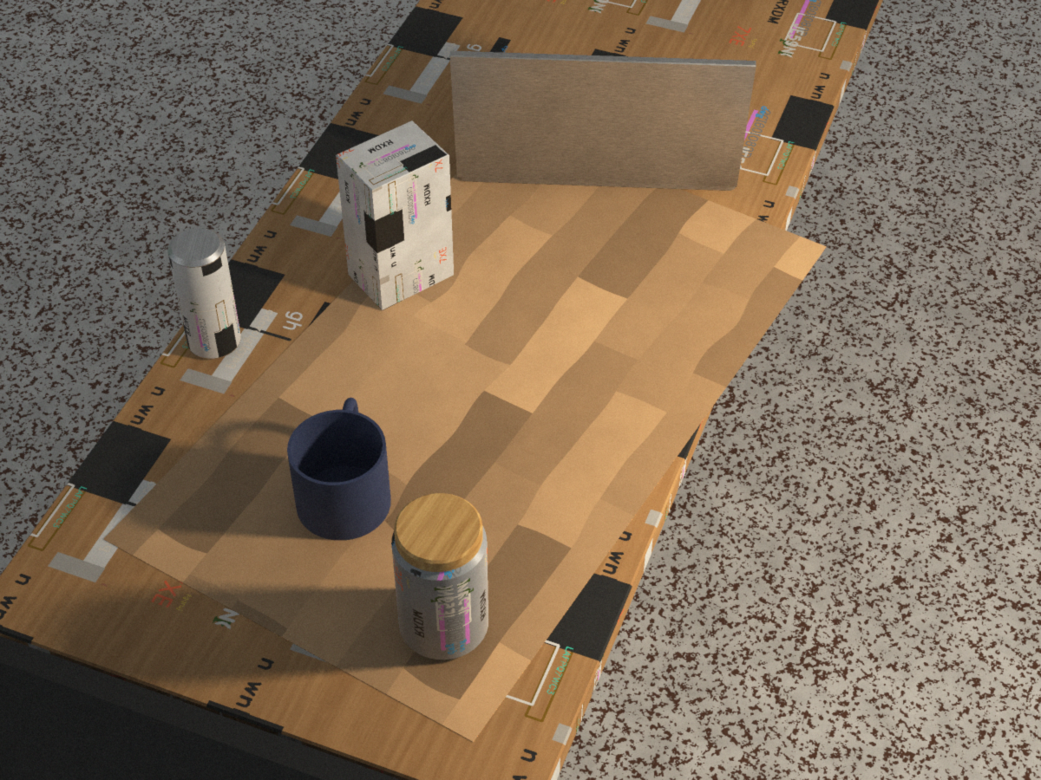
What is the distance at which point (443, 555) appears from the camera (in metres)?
1.33

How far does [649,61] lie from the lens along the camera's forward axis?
166.7cm

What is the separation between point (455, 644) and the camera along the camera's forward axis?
1408 mm

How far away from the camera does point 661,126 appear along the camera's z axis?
1744mm

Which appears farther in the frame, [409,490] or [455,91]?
[455,91]

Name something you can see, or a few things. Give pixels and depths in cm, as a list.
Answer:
- can [205,292]: 158.9 cm
- mug [336,460]: 155.9 cm

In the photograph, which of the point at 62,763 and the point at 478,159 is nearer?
the point at 62,763

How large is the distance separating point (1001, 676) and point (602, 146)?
1.02 m

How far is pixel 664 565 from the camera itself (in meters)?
2.43

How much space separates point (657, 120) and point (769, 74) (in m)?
0.29

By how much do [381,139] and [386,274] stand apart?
0.14 meters

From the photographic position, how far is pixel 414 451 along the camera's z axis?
158.2cm

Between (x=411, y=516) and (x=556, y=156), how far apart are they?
577 mm

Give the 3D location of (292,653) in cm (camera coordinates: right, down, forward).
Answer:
(-19.4, 22.5, 143.4)

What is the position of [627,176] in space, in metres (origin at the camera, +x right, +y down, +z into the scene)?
(0.116, -0.231, 1.815)

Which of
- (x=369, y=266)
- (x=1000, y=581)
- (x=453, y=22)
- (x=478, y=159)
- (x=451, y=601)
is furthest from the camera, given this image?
(x=1000, y=581)

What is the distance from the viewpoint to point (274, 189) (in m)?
2.97

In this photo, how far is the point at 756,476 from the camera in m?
2.54
